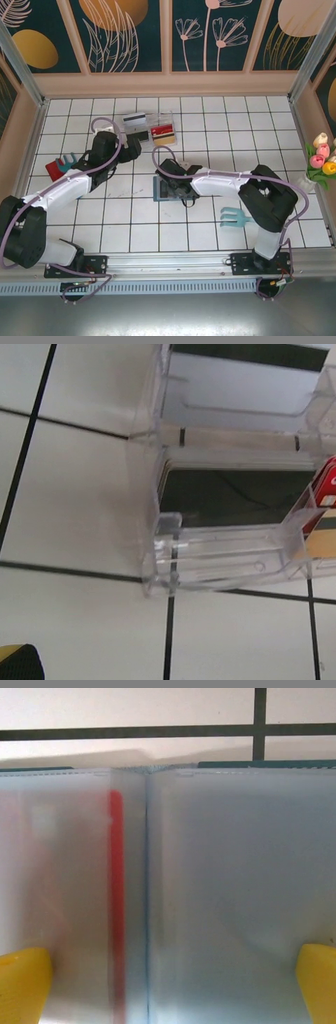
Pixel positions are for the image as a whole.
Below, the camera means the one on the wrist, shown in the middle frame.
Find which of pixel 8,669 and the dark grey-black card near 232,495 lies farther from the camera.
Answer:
It would be the dark grey-black card near 232,495.
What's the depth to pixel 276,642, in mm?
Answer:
About 235 mm.
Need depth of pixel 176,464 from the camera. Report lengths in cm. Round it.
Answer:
The depth is 18 cm.
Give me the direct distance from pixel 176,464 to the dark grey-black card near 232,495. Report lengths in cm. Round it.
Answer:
They're about 4 cm apart.
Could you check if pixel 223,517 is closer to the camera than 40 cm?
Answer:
yes
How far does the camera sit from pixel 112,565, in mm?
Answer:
About 232 mm.
